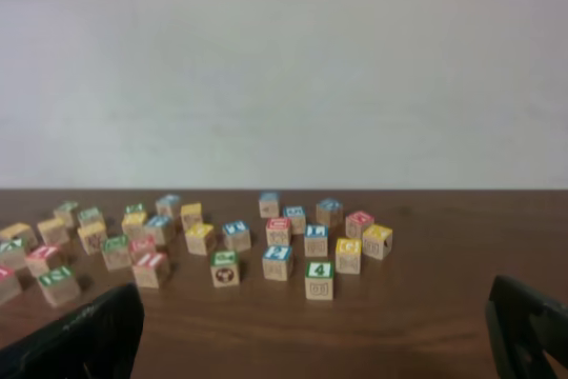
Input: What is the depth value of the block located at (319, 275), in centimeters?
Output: Depth: 37.3 cm.
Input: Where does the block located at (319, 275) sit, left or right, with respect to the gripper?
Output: The answer is right.
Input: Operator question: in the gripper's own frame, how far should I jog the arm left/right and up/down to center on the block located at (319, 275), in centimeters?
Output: The gripper should go 1.1 cm right and 17.1 cm down.
